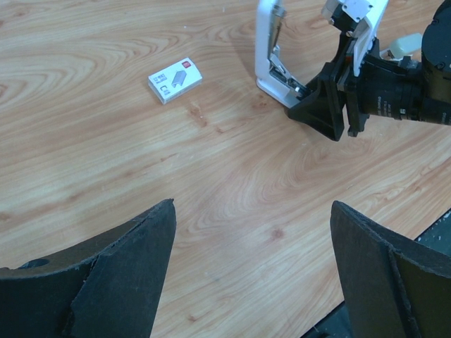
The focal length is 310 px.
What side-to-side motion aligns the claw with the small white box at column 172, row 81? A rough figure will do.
9 cm left.

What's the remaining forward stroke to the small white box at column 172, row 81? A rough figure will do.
Roughly 21 cm.

